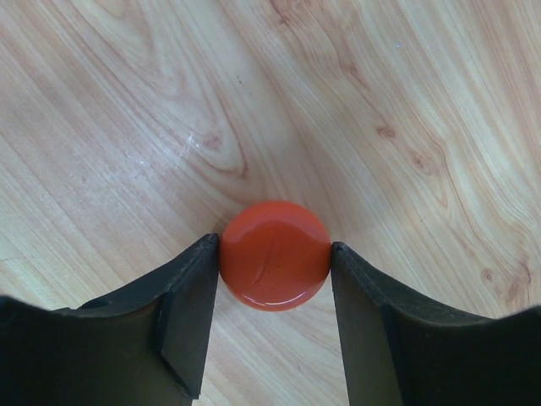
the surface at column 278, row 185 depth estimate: 15 cm
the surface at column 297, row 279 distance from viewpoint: 14 cm
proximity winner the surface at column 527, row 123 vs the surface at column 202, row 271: the surface at column 202, row 271
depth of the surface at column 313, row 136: 15 cm
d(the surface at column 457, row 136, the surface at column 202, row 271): 13 cm
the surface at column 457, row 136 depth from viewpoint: 15 cm
